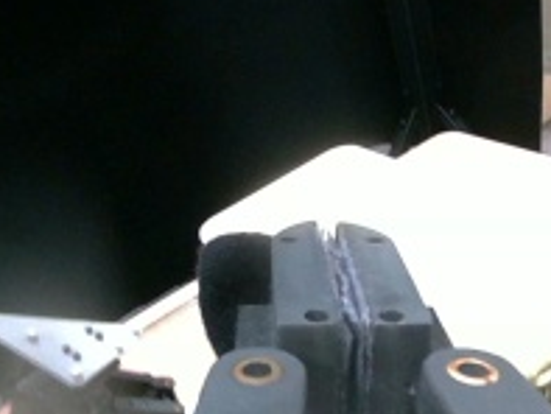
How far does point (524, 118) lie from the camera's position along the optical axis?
1.517 meters

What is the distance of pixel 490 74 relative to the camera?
1.534 m

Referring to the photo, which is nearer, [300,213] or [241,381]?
[241,381]

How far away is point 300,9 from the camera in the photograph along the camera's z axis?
5.106 ft

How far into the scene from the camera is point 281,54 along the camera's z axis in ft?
5.119

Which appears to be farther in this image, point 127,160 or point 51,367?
point 127,160

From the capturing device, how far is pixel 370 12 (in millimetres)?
1673

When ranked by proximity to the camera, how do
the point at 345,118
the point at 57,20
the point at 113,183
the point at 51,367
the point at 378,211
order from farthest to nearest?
the point at 345,118 > the point at 113,183 > the point at 57,20 > the point at 378,211 > the point at 51,367

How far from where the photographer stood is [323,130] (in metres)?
1.695

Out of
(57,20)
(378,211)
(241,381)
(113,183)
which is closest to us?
(241,381)

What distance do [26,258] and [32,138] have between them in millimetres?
273

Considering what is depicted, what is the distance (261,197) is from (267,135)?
0.986 metres

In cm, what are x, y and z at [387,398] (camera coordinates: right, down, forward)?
(1.5, 2.5, 7.9)

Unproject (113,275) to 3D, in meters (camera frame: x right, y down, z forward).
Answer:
(-0.398, 0.169, 1.487)

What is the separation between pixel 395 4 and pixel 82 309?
1.113m

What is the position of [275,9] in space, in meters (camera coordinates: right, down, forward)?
(0.000, -0.485, 1.519)

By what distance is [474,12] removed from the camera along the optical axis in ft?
4.865

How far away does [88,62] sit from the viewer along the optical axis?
1.312m

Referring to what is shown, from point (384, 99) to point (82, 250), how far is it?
0.940 metres

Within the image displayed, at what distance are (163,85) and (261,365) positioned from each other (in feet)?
4.599

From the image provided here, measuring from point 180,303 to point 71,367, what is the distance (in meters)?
0.302

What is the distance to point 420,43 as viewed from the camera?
1.623 m
